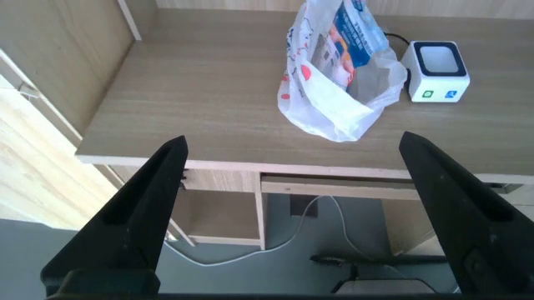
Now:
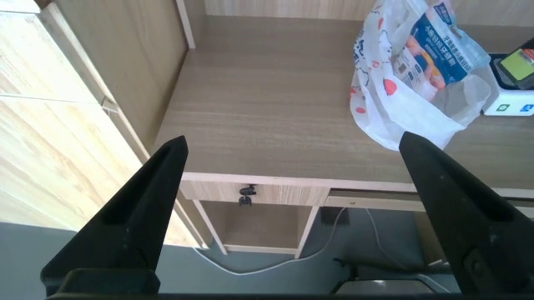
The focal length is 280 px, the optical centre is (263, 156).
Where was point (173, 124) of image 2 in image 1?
[108, 112]
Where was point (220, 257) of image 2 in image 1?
[188, 248]
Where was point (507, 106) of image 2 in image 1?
[432, 92]
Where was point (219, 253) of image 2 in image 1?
[187, 245]
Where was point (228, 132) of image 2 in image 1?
[159, 119]
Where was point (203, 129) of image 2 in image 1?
[135, 116]
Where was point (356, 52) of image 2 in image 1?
[288, 41]
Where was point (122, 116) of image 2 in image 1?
[46, 102]
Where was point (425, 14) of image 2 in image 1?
[343, 2]
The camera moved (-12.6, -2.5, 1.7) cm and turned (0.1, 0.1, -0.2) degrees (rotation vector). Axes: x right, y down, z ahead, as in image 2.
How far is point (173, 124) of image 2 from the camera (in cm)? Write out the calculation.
In image 1: (108, 112)
Lens distortion: small
Without the rotation = (108, 112) rotated by (-0.1, -0.1, 0.2) degrees = (108, 112)
Shift in x = 108 − 173 = -65 px
Pixels from centre = 108 − 263 = -155 px
Depth = (focal length × move right − pixels from centre × move ahead) / shift = (280 × (-12.6) − (-155) × 1.7) / (-65) = (-3528 − (-263.5)) / (-65) = -3264.5 / (-65) = 50.2 cm
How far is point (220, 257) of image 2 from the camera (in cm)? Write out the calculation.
In image 1: (188, 248)
Lens distortion: small
Without the rotation = (188, 248) rotated by (-0.1, -0.1, 0.2) degrees = (187, 248)
Shift in x = 187 − 220 = -33 px
Pixels from centre = 187 − 263 = -76 px
Depth = (focal length × move right − pixels from centre × move ahead) / shift = (280 × (-12.6) − (-76) × 1.7) / (-33) = (-3528 − (-129.2)) / (-33) = -3398.8 / (-33) = 103.0 cm
